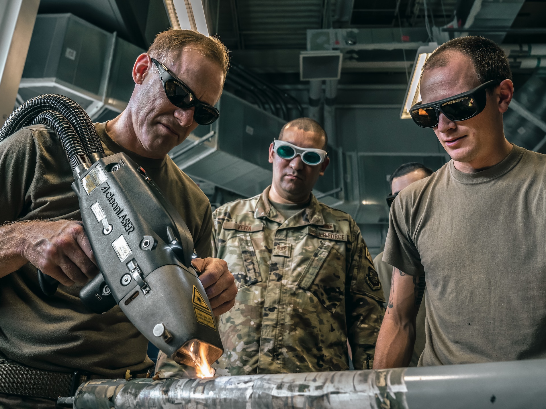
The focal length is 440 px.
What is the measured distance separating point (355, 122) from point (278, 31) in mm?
1884

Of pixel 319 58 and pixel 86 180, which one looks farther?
pixel 319 58

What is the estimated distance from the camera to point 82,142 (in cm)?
113

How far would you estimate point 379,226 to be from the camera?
24.6ft

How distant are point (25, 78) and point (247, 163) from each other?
8.20ft

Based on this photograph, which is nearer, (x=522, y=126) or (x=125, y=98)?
(x=125, y=98)

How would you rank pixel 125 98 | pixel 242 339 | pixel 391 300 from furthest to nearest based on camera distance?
1. pixel 125 98
2. pixel 242 339
3. pixel 391 300

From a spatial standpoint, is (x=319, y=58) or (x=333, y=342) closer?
(x=333, y=342)

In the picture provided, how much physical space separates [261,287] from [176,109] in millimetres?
1118

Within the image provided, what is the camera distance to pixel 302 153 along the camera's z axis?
2472 mm

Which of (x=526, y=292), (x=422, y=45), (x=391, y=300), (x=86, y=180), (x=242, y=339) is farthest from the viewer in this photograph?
(x=422, y=45)

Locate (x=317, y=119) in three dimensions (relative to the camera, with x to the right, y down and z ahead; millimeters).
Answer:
(705, -1346, 6945)

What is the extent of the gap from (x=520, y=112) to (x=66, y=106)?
18.6ft

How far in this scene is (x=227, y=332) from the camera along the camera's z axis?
2.09 metres

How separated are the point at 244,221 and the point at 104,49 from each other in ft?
8.64

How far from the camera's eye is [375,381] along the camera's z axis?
0.52 m

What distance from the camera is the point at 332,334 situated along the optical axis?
2.11 metres

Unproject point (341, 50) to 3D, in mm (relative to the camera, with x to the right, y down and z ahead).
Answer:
(800, -1789, 5121)

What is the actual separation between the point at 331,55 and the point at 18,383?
15.4 feet

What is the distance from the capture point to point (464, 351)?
1.28 meters

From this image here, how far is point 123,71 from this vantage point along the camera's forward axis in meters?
4.16

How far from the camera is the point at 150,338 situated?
2.51 ft

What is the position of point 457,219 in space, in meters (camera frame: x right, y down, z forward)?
(0.58, 0.05, 1.39)
